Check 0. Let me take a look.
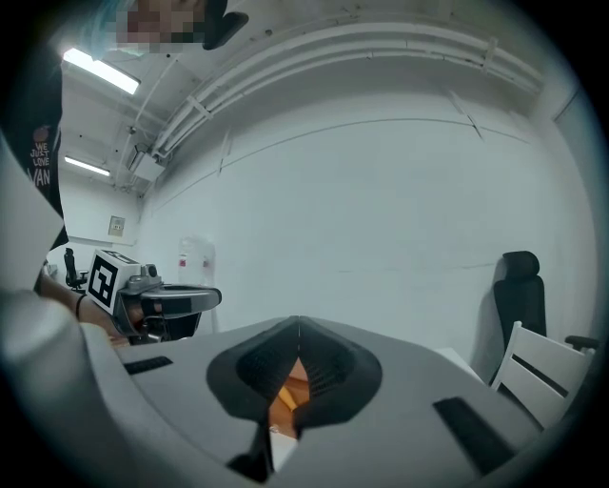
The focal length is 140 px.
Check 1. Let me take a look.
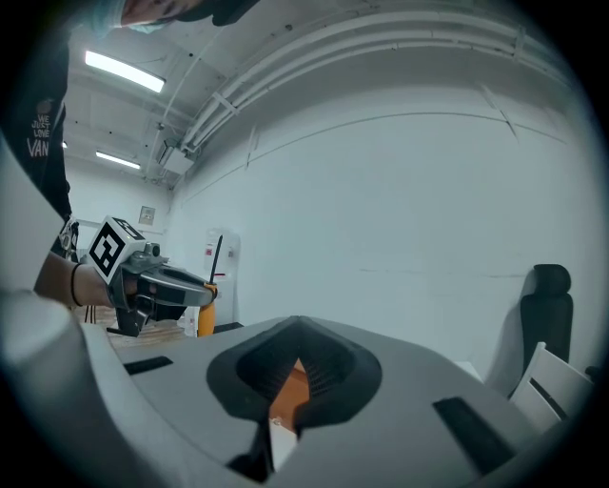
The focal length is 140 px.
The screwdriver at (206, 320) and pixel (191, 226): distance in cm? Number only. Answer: 256.2
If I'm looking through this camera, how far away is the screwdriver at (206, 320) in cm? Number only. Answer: 17.2
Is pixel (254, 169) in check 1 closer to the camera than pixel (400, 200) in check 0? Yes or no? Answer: no
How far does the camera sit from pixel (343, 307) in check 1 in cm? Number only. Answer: 76.8
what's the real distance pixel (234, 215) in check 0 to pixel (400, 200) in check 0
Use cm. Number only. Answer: 120.6
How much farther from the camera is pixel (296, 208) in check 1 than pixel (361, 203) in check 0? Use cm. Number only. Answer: 21.3
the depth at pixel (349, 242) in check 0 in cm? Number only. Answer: 79.2
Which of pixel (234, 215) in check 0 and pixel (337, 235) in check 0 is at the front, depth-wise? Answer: pixel (337, 235) in check 0
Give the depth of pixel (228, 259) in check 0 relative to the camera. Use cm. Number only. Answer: 109.1
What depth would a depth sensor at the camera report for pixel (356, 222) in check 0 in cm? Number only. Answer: 79.1
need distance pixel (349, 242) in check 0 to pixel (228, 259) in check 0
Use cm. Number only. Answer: 93.1
